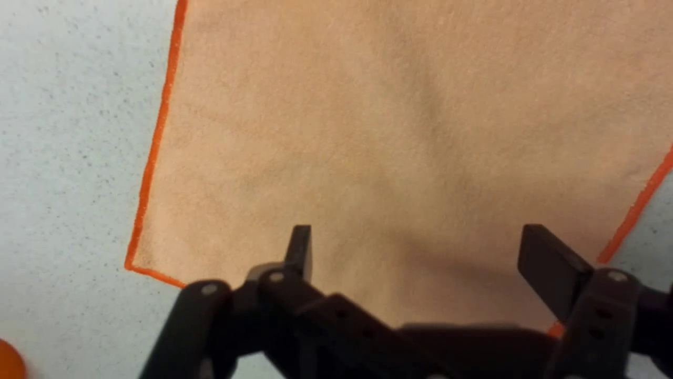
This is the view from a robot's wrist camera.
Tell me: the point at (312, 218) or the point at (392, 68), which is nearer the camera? the point at (392, 68)
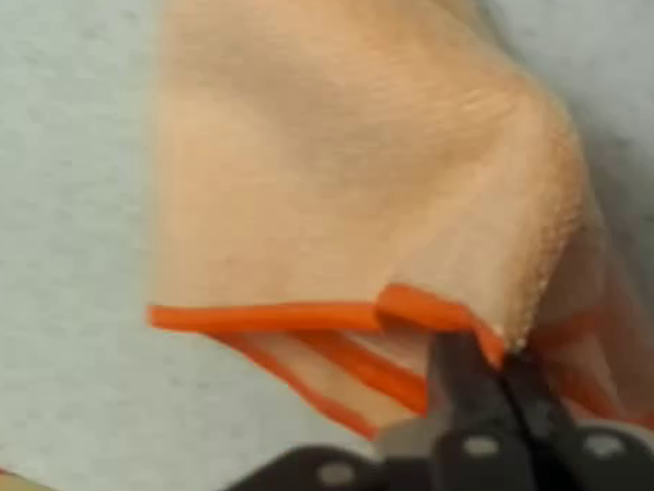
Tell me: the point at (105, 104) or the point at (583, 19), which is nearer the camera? the point at (583, 19)
